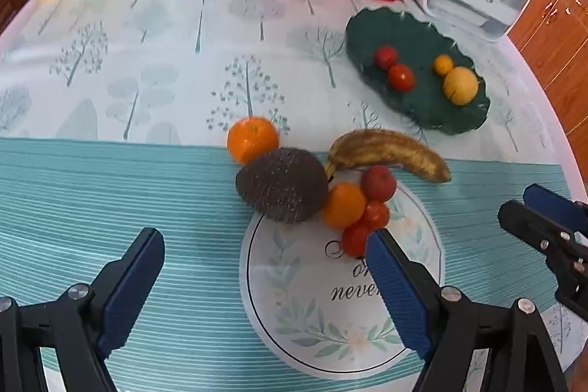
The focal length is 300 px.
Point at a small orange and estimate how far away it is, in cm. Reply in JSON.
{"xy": [251, 137], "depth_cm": 25.2}
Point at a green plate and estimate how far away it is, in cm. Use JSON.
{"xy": [419, 42], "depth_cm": 40.6}
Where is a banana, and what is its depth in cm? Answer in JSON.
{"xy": [360, 148], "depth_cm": 26.6}
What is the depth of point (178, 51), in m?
0.341
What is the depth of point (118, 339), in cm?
6.6
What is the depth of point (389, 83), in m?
0.340
